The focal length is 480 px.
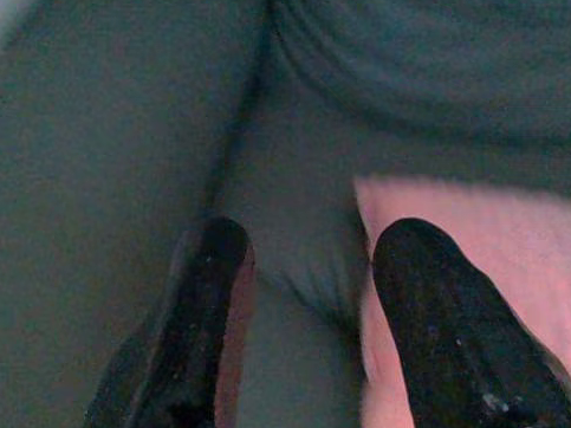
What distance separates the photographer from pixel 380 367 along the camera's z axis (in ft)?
0.984

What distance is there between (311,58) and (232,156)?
0.487ft

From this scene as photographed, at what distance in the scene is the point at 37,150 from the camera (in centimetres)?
27.8

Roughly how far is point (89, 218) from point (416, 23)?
1.235 ft

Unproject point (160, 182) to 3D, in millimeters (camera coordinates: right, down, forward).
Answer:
(-88, -22, 335)

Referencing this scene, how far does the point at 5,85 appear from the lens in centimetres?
29.0

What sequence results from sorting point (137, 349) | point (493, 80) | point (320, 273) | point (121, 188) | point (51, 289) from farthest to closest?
point (493, 80) → point (320, 273) → point (121, 188) → point (51, 289) → point (137, 349)

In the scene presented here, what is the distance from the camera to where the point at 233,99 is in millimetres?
471

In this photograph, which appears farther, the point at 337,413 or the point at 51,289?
the point at 337,413

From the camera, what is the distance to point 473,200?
14.20 inches

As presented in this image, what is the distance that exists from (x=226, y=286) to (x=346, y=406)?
0.906 ft

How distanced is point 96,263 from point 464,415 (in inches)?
9.90

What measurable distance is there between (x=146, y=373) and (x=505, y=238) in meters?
0.321

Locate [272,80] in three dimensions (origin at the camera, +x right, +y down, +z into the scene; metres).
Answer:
(-0.015, -0.152, 0.549)

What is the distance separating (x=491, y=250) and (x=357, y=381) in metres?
0.129

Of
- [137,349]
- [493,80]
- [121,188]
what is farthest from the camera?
[493,80]

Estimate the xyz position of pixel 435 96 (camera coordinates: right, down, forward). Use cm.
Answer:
(16.3, -12.7, 51.6)

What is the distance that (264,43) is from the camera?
535 mm

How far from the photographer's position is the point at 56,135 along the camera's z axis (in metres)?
0.288

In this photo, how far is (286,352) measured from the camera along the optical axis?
33.6cm

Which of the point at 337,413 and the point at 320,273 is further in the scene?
the point at 320,273

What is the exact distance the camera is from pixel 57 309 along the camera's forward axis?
252mm

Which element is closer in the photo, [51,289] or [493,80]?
[51,289]
